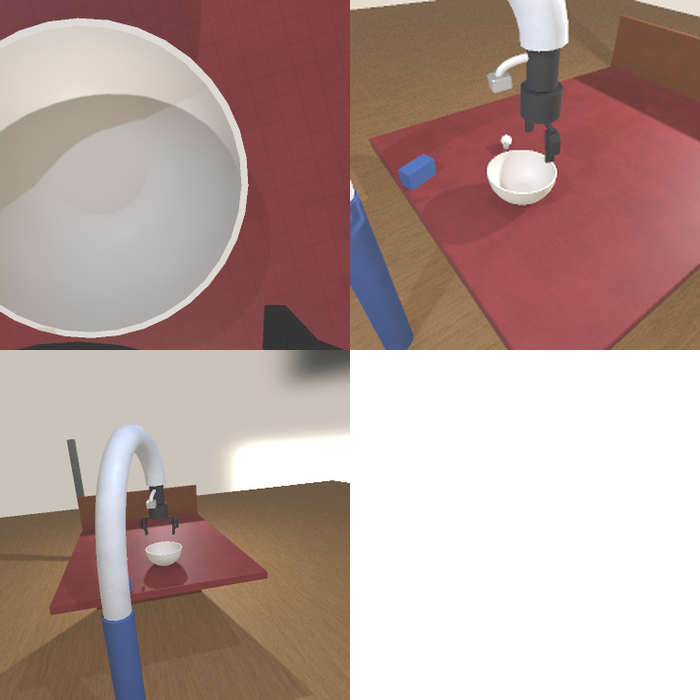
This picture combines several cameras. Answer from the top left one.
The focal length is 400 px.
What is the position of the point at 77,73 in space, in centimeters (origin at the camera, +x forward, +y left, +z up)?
(20.5, 5.2, 5.4)

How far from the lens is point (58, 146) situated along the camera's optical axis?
228 mm

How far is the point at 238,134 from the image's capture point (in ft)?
0.58

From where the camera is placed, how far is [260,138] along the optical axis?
0.24 meters

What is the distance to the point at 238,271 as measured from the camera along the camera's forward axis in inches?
10.05

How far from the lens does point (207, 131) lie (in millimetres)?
202

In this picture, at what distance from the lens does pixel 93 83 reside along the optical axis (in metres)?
0.21

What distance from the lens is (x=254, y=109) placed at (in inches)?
9.41

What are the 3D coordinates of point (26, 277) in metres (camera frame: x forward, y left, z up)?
(0.203, 0.079, -0.054)

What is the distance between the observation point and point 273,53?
23.5 cm

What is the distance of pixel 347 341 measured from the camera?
0.885 feet

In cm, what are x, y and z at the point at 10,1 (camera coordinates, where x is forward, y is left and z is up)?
(21.6, 9.3, 9.8)

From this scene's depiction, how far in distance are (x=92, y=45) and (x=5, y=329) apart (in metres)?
0.19

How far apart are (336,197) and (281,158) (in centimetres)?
4.3
